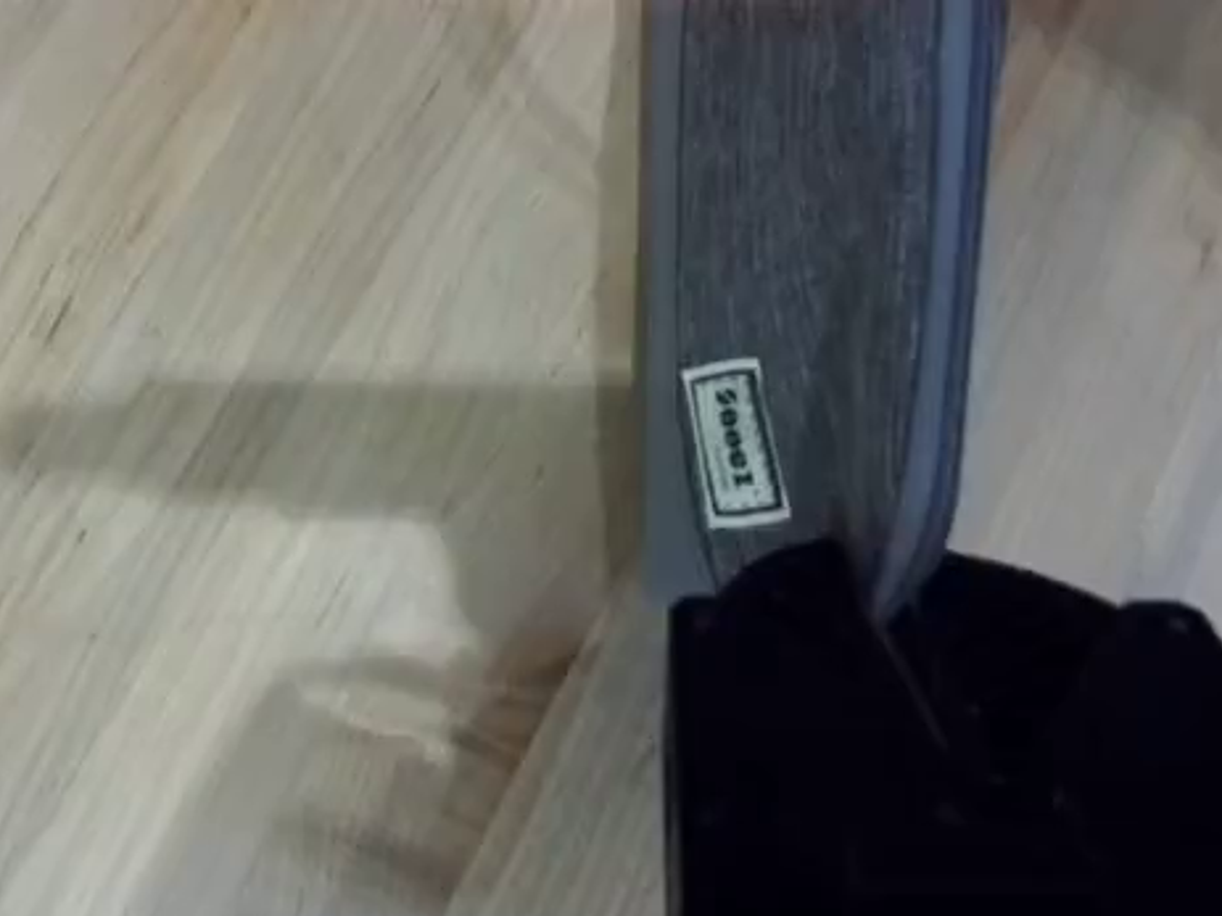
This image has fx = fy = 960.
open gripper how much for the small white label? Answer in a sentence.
That'd be about 0.7 inches.
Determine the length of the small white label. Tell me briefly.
Around 1.4 inches long.
